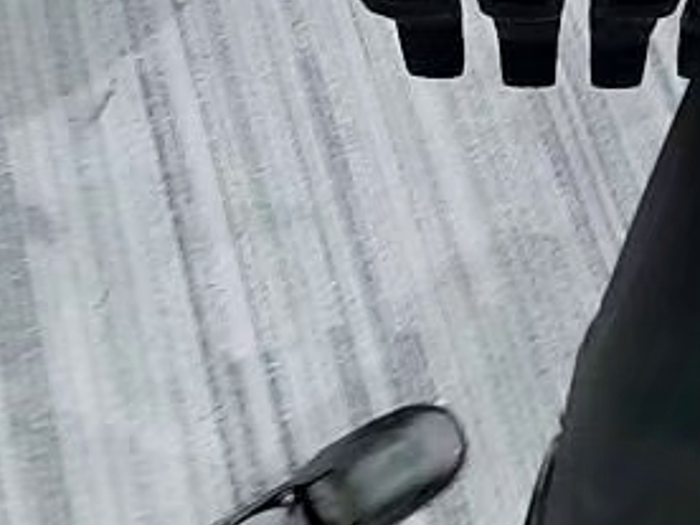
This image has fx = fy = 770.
1. Please tell me the depth of the spot at (680, 150) as seen from the camera. Round it. Use a full sentence.
From the lens, the spot at (680, 150) is about 0.06 m away.
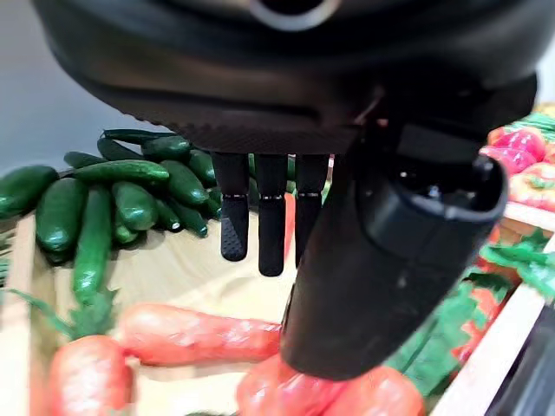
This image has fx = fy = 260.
2. Please tell me the depth of the spot at (329, 334) as seen from the camera. Round it. Use a full sentence.
From the lens, the spot at (329, 334) is about 0.08 m away.
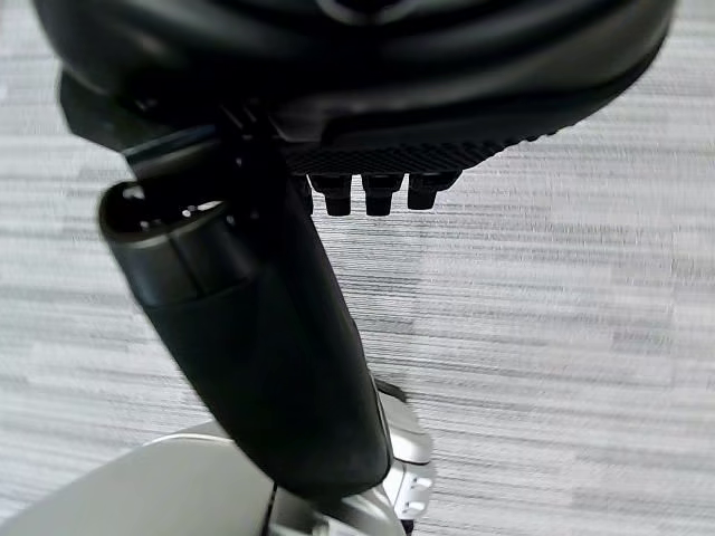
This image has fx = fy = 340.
3. Please tell me the depth of the spot at (208, 207) as seen from the camera. Round it. Use a full sentence.
From the lens, the spot at (208, 207) is about 0.06 m away.
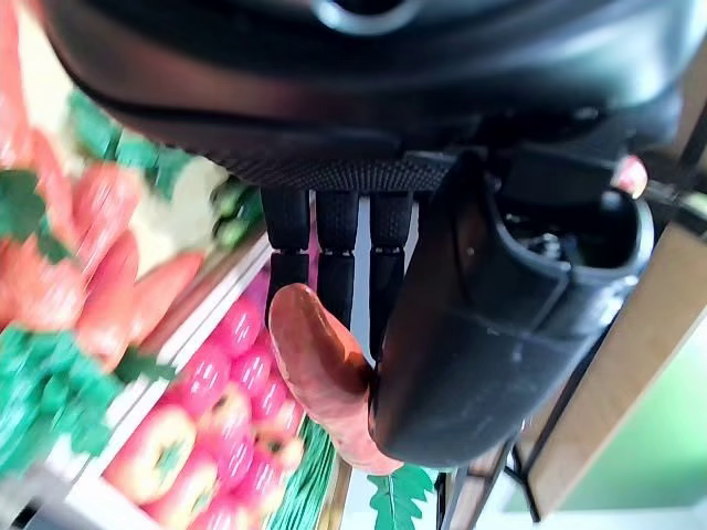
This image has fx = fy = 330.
4. Please tell me the depth of the spot at (310, 171) as seen from the camera. Round it. Use a full sentence.
From the lens, the spot at (310, 171) is about 0.07 m away.
